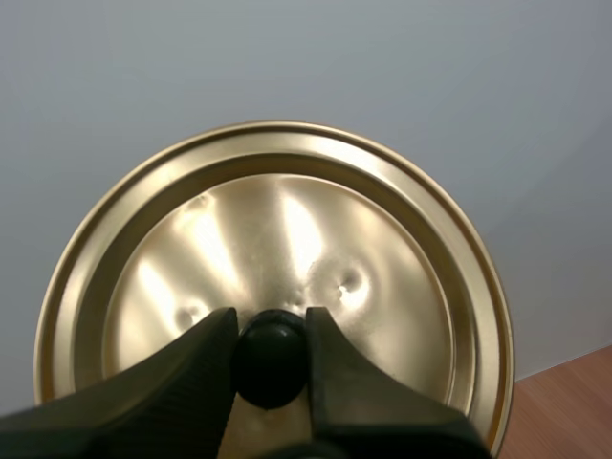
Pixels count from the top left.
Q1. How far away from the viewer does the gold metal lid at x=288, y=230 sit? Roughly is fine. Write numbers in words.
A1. fifteen centimetres

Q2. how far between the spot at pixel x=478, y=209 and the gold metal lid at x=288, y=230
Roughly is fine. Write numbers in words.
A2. twenty-nine centimetres

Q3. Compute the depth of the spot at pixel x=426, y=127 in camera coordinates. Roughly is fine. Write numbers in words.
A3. thirty-two centimetres

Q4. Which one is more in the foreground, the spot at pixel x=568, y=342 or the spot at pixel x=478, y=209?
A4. the spot at pixel x=478, y=209

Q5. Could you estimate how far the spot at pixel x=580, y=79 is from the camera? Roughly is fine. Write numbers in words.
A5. thirty-four centimetres

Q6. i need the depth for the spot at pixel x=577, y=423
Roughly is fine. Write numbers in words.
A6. forty-eight centimetres

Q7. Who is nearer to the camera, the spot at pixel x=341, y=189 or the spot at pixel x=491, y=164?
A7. the spot at pixel x=341, y=189

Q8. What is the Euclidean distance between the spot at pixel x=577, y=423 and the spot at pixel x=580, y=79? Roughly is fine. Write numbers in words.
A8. forty-three centimetres

